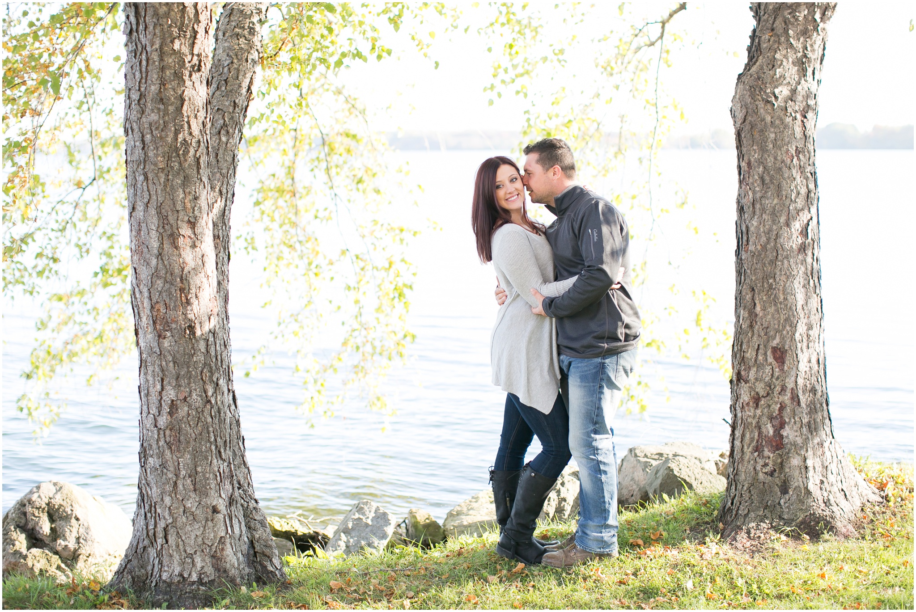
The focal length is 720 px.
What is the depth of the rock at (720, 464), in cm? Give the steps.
Opposite edges: (725, 451), (724, 477)
True size ≈ 21.9 cm
Size in pixels = √((725 − 724)² + (477 − 451)²) = 26 px
Distance from the camera = focal length × true size / size in pixels = 720 × 21.9 / 26 = 606.5 cm
